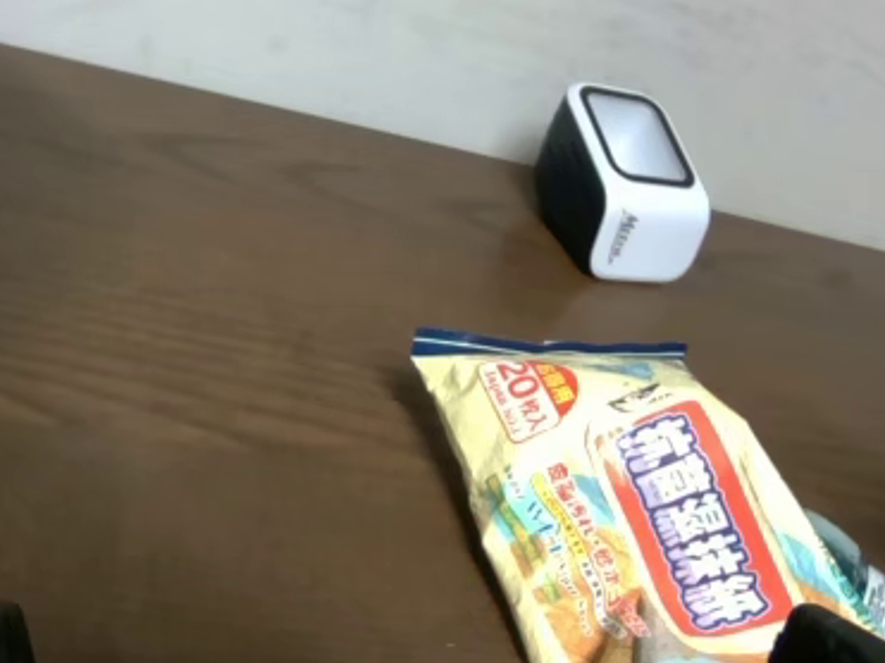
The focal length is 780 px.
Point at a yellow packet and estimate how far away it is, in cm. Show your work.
Location: (654, 549)
Edge pixels: (511, 603), (787, 492)
Span in the image = sqrt((787 - 511)**2 + (603 - 492)**2) = 297 px
True span ~ 10.5 cm
Depth = focal length * true span / span in the image = 780 * 10.5 / 297 = 27.6 cm
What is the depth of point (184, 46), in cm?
53.0
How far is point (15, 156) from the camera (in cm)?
41.6
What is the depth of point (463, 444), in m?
0.301
